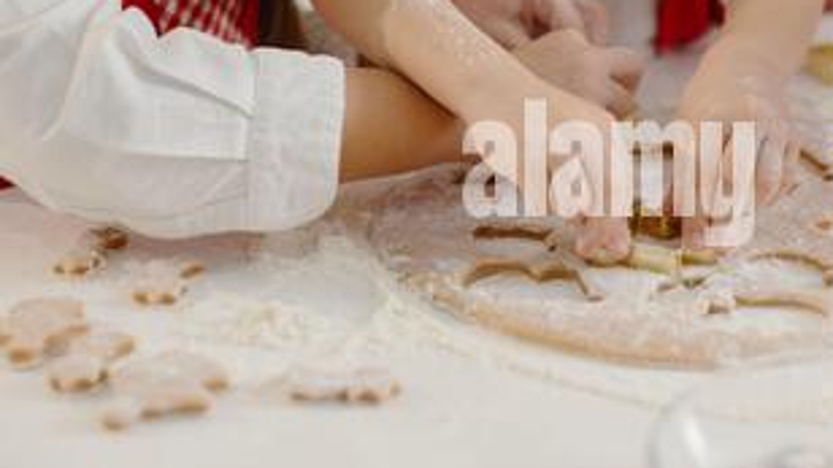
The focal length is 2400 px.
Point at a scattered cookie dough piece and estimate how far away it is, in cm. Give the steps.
Position in the image: (163, 388)
Edge pixels: (106, 407), (225, 371)
Apparent size = √((225 − 106)² + (407 − 371)²) = 124 px
Physical size ≈ 6.3 cm
Distance from the camera = focal length × physical size ÷ apparent size = 2400 × 6.3 ÷ 124 = 121.9 cm
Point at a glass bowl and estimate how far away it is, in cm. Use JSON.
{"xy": [796, 431], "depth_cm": 115.0}
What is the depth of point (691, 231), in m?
1.380
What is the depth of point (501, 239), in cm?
138.9
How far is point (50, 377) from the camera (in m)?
1.233
